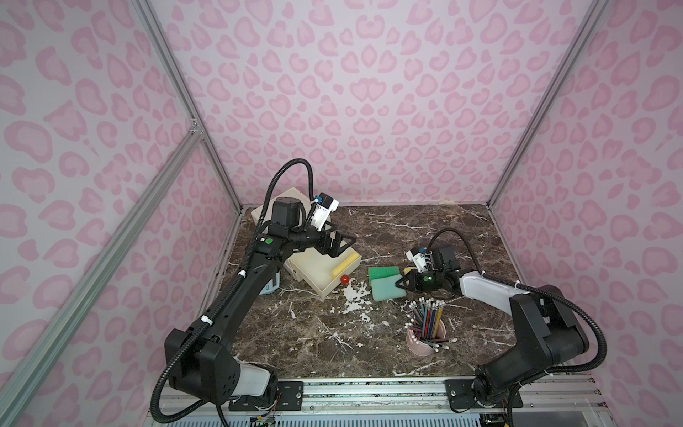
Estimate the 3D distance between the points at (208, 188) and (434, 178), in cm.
93.8
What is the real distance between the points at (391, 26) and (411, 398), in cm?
106.6
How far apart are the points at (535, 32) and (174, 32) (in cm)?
103.8
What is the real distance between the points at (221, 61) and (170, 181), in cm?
40.0
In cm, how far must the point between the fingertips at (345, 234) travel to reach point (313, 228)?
11.3
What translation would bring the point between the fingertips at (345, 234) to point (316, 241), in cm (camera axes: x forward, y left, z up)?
-8.6, 7.4, -1.5
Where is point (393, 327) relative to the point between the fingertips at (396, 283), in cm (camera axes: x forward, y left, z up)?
-2.6, 1.1, -13.7
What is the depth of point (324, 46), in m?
0.801
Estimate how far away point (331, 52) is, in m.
0.812
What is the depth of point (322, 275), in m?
0.923
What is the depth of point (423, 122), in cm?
98.2
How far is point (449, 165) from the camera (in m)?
1.120
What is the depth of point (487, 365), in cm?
64.9
